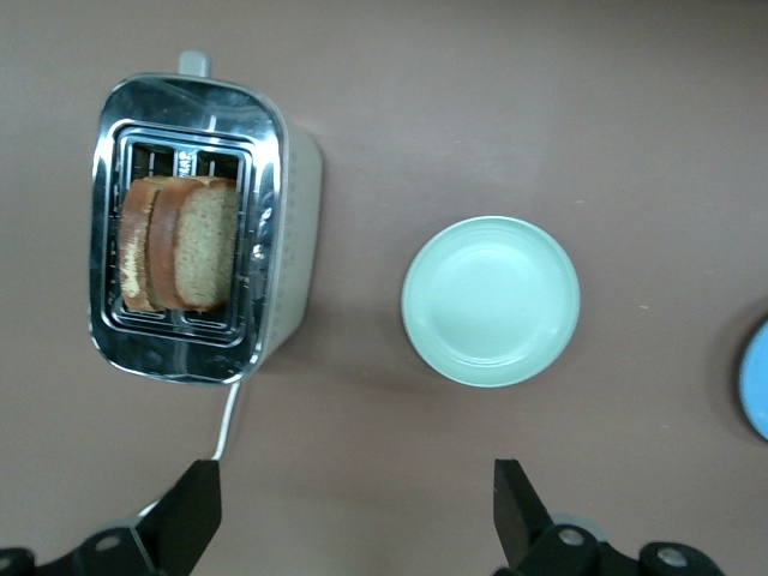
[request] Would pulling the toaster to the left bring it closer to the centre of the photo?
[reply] no
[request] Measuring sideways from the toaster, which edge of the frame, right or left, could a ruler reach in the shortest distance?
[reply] left
